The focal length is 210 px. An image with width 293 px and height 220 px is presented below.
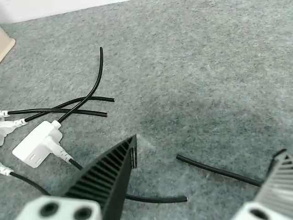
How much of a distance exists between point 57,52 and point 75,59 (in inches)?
1.81

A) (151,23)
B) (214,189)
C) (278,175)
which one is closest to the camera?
(278,175)

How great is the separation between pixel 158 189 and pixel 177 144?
4.7cm

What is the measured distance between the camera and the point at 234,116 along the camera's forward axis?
21.7cm

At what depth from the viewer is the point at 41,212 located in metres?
0.070

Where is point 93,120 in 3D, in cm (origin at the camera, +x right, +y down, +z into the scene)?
(-6.6, 1.3, 25.7)

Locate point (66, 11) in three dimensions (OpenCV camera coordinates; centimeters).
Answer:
(-16.5, -20.6, 43.1)

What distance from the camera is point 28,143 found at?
22.5 centimetres

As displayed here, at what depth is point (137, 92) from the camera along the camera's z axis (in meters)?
0.265

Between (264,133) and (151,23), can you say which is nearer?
(264,133)

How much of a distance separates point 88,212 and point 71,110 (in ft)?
0.692

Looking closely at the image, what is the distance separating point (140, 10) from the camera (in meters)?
0.369

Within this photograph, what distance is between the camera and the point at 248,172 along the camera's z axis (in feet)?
0.605

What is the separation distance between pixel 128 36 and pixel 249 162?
0.253 meters

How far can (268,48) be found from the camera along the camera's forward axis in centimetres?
25.7

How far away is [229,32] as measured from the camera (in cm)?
28.8

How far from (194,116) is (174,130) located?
0.027m

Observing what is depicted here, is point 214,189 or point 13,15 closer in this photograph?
point 214,189

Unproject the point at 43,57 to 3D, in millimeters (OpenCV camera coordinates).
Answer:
(-176, -92, 356)

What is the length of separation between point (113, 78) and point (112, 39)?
0.286ft

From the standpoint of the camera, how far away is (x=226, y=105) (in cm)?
22.6

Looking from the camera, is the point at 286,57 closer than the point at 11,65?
Yes

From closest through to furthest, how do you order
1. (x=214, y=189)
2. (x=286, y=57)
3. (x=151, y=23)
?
(x=214, y=189) → (x=286, y=57) → (x=151, y=23)
